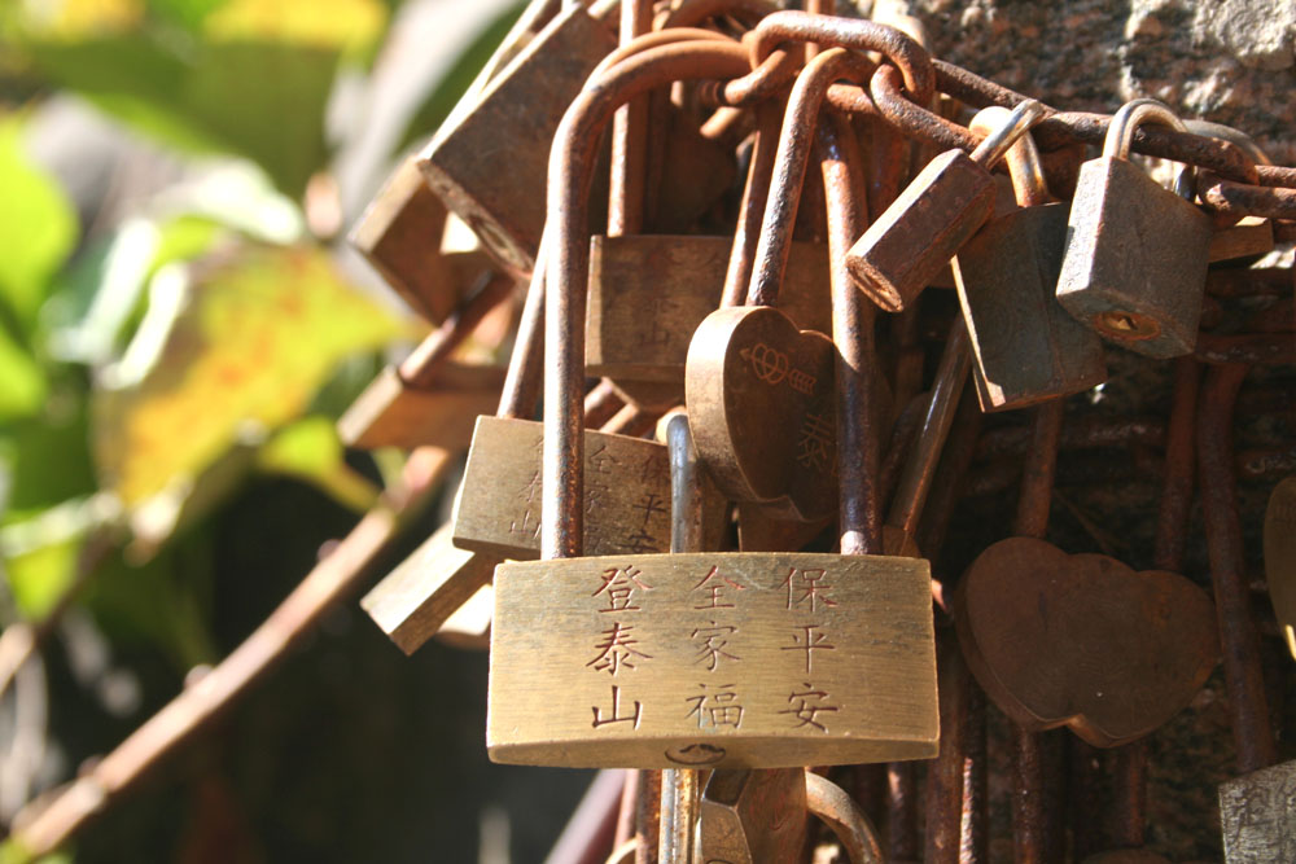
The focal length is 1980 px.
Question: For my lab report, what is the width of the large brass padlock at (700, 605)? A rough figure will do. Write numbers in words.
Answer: Six centimetres

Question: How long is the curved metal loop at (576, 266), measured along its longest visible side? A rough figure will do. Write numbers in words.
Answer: Seven centimetres

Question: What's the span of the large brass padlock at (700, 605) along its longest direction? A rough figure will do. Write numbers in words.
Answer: Eight centimetres

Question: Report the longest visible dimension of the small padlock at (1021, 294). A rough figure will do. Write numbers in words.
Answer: Four centimetres

